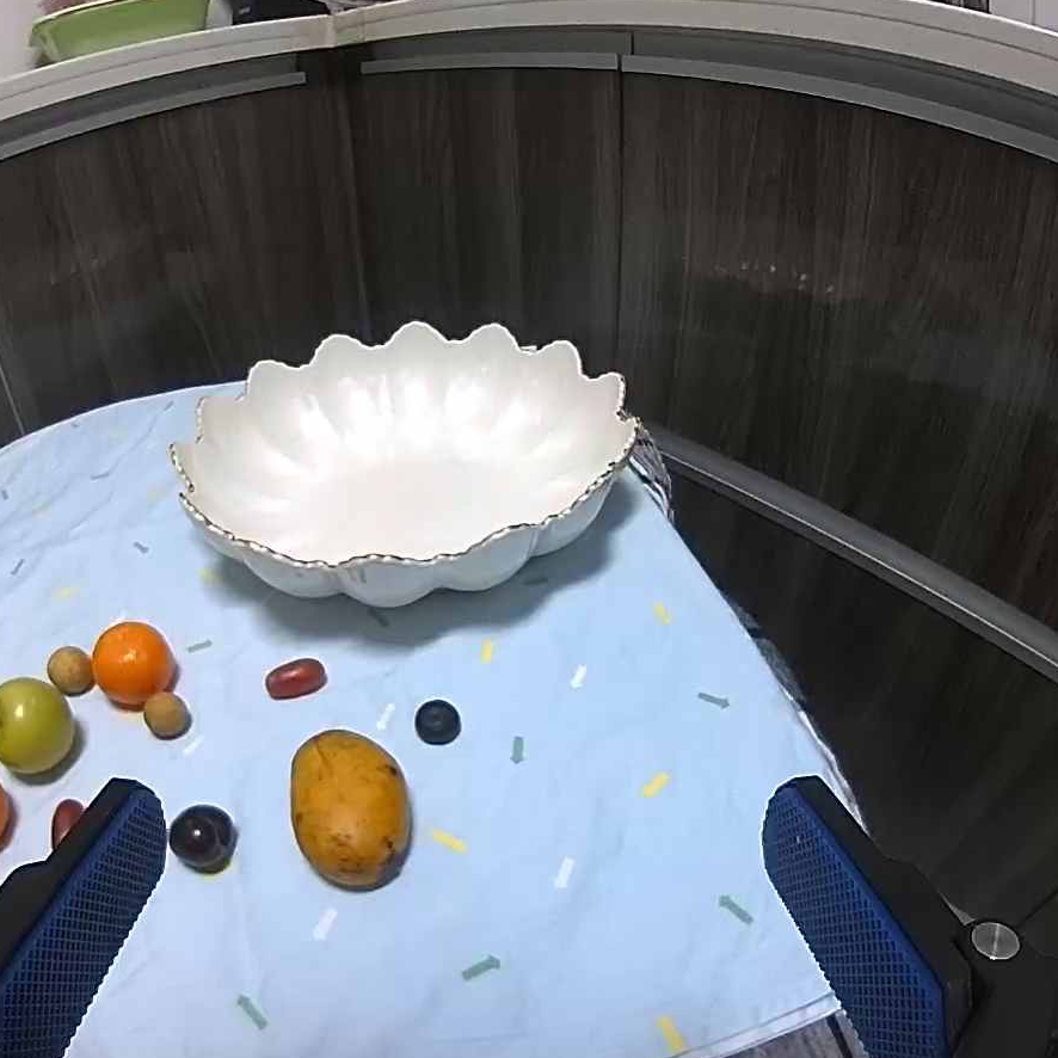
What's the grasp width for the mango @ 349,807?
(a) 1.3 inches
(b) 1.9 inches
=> b
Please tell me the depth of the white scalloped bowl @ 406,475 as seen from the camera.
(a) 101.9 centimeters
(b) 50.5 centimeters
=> b
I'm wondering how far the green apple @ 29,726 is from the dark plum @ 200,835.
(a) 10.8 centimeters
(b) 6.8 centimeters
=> a
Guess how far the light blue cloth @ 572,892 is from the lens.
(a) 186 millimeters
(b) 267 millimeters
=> b
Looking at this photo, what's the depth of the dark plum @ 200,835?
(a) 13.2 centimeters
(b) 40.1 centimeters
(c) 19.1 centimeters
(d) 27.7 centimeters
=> d
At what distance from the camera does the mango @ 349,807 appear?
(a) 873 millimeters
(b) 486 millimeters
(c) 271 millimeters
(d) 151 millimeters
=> c
